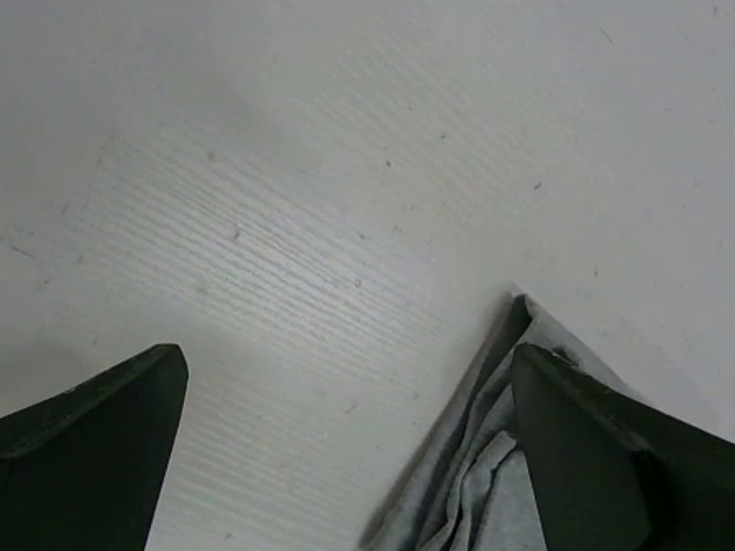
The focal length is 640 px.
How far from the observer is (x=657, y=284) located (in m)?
0.327

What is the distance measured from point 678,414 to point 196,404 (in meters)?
0.262

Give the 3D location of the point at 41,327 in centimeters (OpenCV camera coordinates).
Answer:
(-9.0, 1.4, 17.6)

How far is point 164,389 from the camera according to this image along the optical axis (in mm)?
138

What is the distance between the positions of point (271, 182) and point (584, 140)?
0.159m

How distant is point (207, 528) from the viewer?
201 millimetres

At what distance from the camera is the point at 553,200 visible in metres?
0.285

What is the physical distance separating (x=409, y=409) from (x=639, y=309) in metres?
0.145

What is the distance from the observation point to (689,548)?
6.8cm

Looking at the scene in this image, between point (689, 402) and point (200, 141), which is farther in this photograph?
point (689, 402)

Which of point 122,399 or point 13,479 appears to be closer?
point 13,479

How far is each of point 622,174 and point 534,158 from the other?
0.201ft

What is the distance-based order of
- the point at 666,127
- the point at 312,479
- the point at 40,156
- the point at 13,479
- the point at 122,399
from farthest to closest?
the point at 666,127 → the point at 312,479 → the point at 40,156 → the point at 122,399 → the point at 13,479

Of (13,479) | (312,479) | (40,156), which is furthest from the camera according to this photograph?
(312,479)

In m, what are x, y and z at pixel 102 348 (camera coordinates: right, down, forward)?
(-0.077, 0.021, 0.184)

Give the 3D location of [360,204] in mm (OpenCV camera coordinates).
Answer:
(-3, -26, 231)

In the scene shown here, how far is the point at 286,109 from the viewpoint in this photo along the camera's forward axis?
21.5cm

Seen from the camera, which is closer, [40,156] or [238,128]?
[40,156]

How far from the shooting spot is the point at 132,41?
18.8cm

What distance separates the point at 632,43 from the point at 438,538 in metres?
0.249

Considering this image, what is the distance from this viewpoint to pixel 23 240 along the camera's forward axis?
0.173 m

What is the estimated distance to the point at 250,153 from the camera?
20.8cm
